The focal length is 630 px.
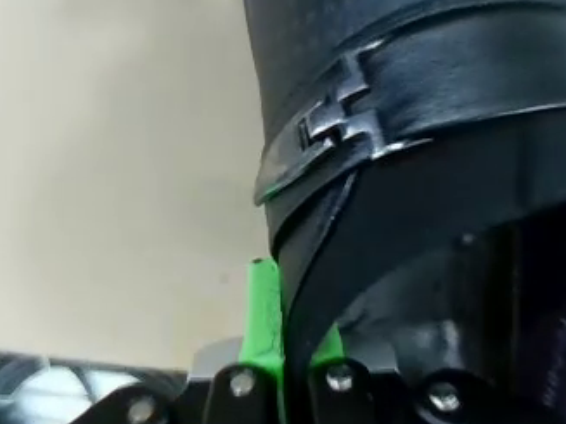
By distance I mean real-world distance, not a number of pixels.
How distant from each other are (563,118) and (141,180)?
177 millimetres

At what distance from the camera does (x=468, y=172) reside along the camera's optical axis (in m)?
0.102

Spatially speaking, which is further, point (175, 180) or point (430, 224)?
point (175, 180)

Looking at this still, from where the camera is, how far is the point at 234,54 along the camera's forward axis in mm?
226

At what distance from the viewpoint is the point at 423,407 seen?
0.322 ft

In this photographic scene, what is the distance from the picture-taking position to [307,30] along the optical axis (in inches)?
4.91

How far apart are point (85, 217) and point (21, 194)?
2.9 cm

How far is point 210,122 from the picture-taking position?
23.6 centimetres

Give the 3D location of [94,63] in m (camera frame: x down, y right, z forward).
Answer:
(-0.055, -0.071, 0.223)

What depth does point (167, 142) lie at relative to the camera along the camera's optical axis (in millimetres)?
238

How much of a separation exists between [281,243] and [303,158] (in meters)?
0.019

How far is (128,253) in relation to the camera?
25.5 cm

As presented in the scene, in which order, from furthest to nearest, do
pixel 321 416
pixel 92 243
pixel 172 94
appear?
1. pixel 92 243
2. pixel 172 94
3. pixel 321 416

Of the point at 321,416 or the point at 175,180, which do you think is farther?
the point at 175,180

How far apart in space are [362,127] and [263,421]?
0.053 m

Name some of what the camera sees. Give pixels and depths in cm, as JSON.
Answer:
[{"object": "glossy black shoe", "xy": [440, 75], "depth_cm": 10.6}]

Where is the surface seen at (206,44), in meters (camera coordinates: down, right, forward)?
(-0.061, -0.028, 0.224)

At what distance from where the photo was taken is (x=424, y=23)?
110 millimetres
